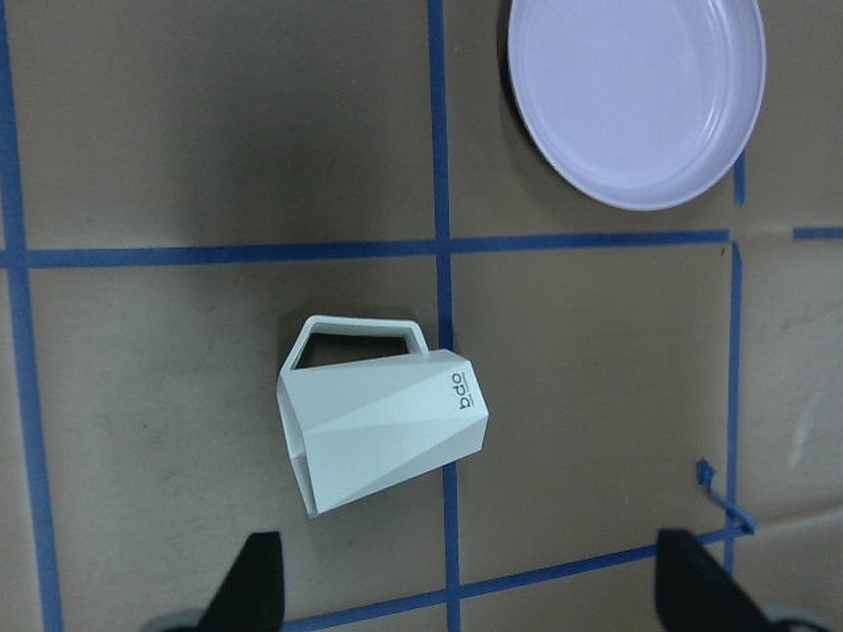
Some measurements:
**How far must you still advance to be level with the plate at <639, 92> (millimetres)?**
282

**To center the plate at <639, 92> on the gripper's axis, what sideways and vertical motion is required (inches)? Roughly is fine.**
5 to the right, 7 up

